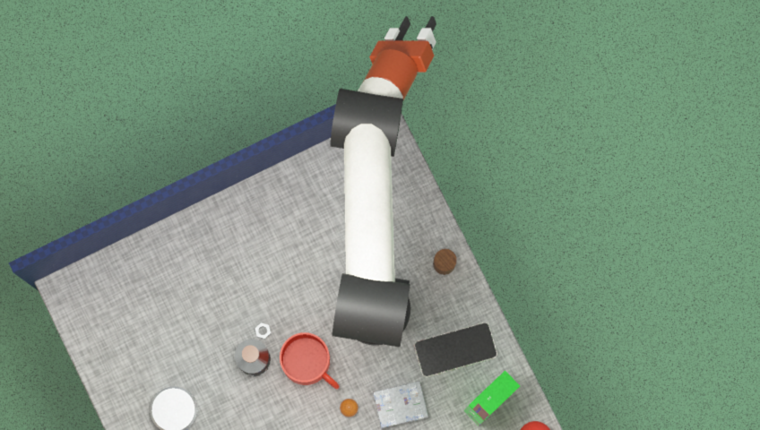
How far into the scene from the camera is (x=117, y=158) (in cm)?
454.5

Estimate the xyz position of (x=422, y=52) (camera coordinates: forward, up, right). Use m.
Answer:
(3.535, 0.274, 0.072)

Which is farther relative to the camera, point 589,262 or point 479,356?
point 589,262

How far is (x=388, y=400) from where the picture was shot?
381.7 cm

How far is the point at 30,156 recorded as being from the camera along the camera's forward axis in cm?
454.4

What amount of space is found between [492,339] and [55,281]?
32.00 inches

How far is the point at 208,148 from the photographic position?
14.927ft

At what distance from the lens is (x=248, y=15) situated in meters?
4.594

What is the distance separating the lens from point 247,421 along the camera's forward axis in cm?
383.8

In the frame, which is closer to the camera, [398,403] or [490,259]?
[398,403]

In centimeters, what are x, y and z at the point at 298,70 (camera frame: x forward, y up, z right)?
(457.7, 31.6, -17.7)

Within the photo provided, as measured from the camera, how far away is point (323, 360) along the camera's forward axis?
3.851 meters

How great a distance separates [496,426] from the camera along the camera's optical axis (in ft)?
12.600

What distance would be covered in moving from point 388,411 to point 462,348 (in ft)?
0.592

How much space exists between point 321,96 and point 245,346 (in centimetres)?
97.2

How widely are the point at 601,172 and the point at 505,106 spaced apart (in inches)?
9.96

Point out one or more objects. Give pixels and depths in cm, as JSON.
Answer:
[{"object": "box", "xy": [491, 398], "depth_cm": 366.8}, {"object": "bottle", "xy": [253, 357], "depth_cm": 371.1}]
